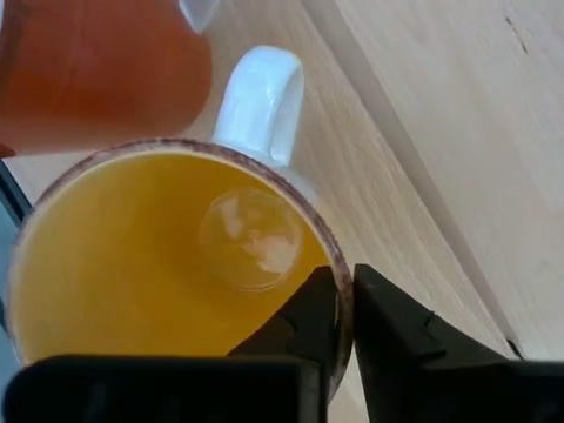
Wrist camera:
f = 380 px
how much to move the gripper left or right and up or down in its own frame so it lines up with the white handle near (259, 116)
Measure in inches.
You'd move 0.9in to the left and 1.8in up.
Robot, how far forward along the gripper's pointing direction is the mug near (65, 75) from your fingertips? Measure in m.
Close to 0.013m.
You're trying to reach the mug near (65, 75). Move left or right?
I'd say left.
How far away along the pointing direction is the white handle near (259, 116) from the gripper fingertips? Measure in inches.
Looks like 0.5in.
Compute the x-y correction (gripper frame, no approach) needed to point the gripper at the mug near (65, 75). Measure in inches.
It's 3.0in to the left and 2.2in up.
